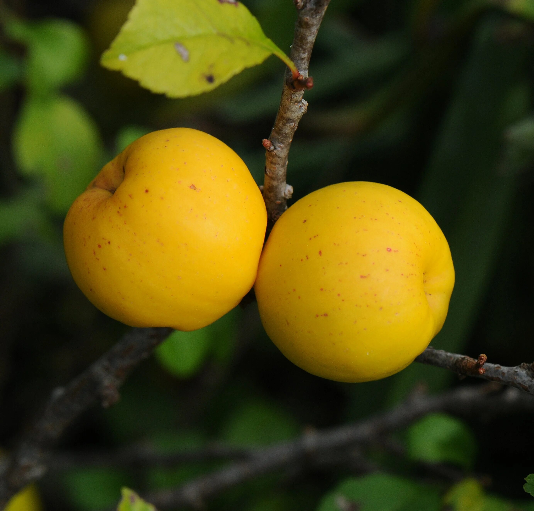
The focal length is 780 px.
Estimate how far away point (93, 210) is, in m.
0.159
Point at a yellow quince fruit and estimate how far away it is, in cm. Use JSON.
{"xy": [167, 232], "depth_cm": 15.3}
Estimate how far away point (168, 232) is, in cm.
15.3
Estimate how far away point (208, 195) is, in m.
0.155
